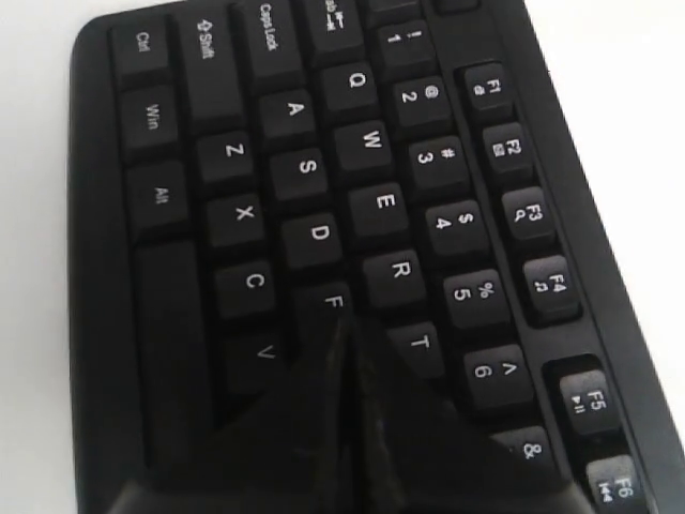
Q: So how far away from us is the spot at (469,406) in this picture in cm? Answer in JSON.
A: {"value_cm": 12.7}
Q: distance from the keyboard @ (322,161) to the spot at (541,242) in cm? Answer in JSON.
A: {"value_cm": 6.2}
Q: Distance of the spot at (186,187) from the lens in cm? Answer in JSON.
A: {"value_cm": 14.6}
